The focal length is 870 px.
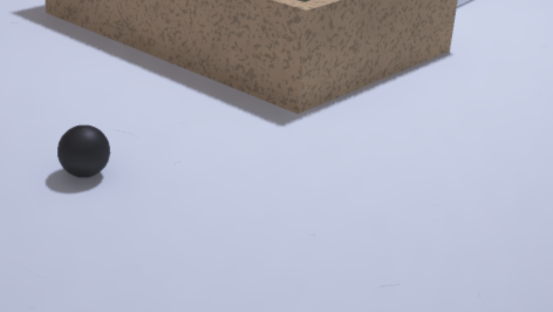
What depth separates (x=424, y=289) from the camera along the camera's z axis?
0.43m

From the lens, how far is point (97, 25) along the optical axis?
728 millimetres

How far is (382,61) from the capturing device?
26.33 inches

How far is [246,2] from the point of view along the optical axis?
60.6 cm

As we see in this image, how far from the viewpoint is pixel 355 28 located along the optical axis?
62.5 centimetres

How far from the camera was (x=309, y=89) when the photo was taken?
0.61 meters

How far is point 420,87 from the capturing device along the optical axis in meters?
0.67

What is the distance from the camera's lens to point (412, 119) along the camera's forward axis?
2.009 ft
